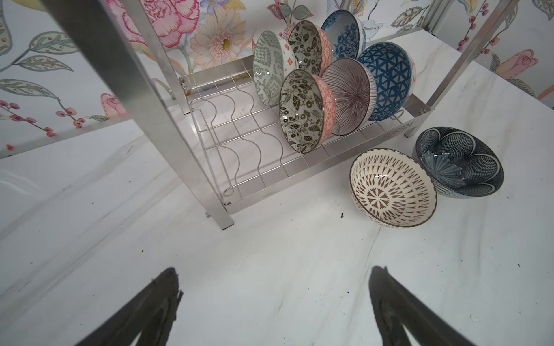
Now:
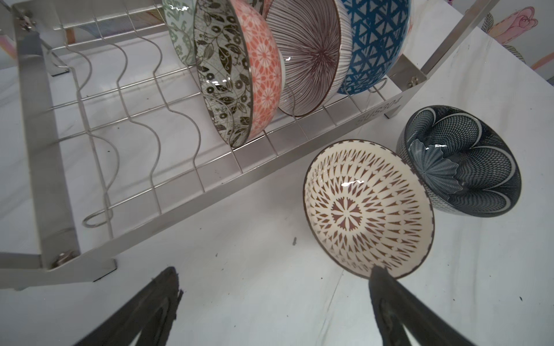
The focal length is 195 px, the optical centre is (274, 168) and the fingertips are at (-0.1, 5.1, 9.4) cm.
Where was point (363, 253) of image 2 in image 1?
[390, 220]
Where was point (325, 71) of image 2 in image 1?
[359, 107]
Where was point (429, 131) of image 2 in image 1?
[437, 144]
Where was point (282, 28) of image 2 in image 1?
[331, 82]
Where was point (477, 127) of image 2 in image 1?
[471, 140]
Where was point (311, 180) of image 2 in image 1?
[354, 172]
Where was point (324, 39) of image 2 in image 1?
[358, 87]
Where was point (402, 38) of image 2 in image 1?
[410, 85]
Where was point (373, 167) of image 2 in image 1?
[395, 167]
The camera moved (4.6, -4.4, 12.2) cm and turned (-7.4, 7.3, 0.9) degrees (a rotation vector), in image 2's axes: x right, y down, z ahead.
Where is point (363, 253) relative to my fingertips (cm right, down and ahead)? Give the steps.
Match in image 1: (390, 220)
Lens distortion: small
Corrected for the turn = (390, 220) rotated by (7.4, -7.3, -0.9) degrees = (357, 190)
Disparity in y = 190 - 253 = -63 px
Pixels from centre = 190 - 168 = 22 px
Depth = (focal length × move down - pixels from centre × move ahead) / disparity = (195 × (-4.4) - 22 × 12.2) / (-63) = (-858 - 268.4) / (-63) = -1126.4 / (-63) = 17.9 cm
Right of the camera ≈ 8.2 cm
Down from the camera ≈ 7.4 cm
From the fingertips = (right, down, depth) - fingertips = (8.2, 7.4, 17.9) - (-0.1, 5.1, 9.4) = (8.3, 2.3, 8.5) cm
Between the fingers? no
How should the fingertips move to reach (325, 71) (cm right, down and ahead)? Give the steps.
Match in image 1: (359, 107)
Lens distortion: small
Corrected for the turn = (359, 107) rotated by (7.4, -7.3, -0.9) degrees = (333, 80)
Disparity in y = 80 - 71 = 9 px, too small to triangulate
Estimated depth ≈ 21.5 cm
Right of the camera ≈ 5.6 cm
Down from the camera ≈ -10.0 cm
From the fingertips = (right, down, depth) - fingertips = (5.6, -10.0, 21.5) - (-0.1, 5.1, 9.4) = (5.7, -15.1, 12.1) cm
Between the fingers? no
